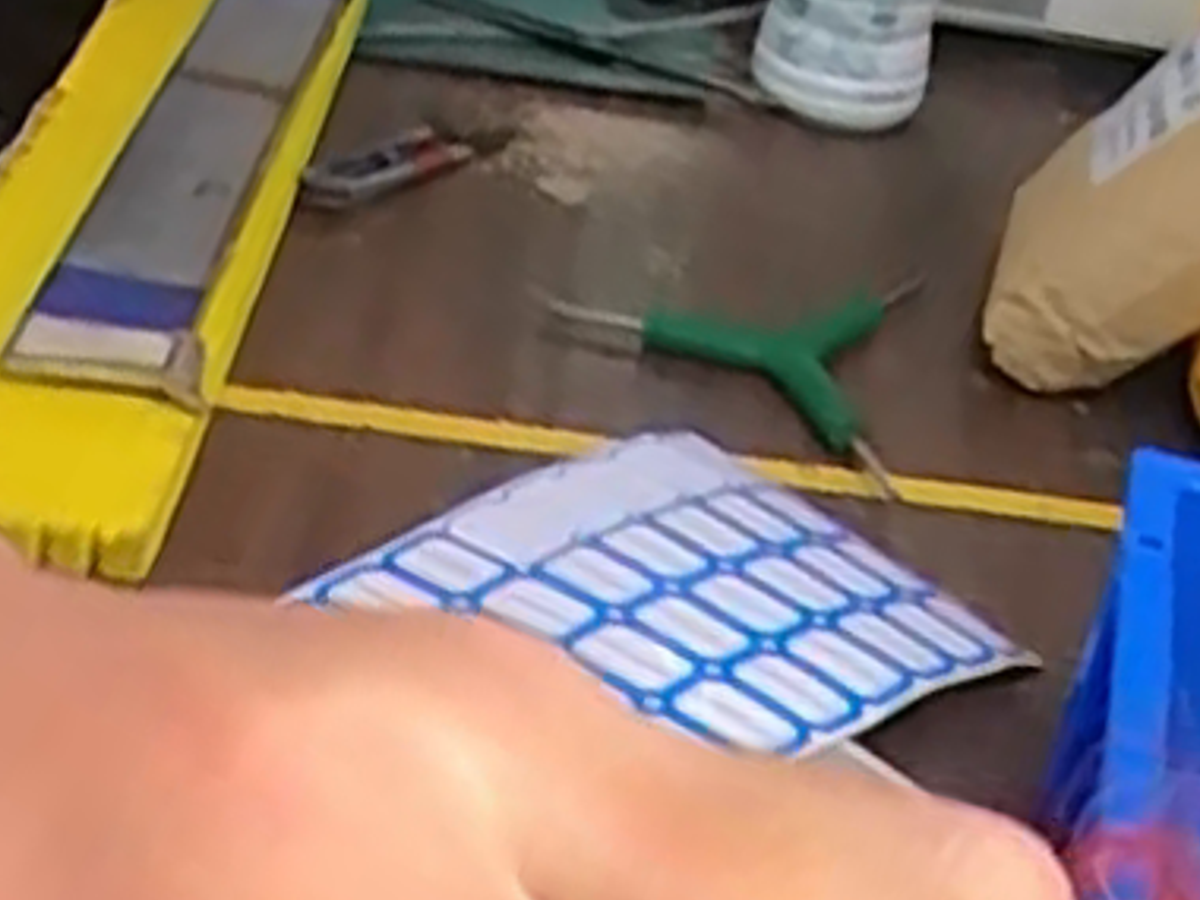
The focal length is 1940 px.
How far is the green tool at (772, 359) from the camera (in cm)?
56.7
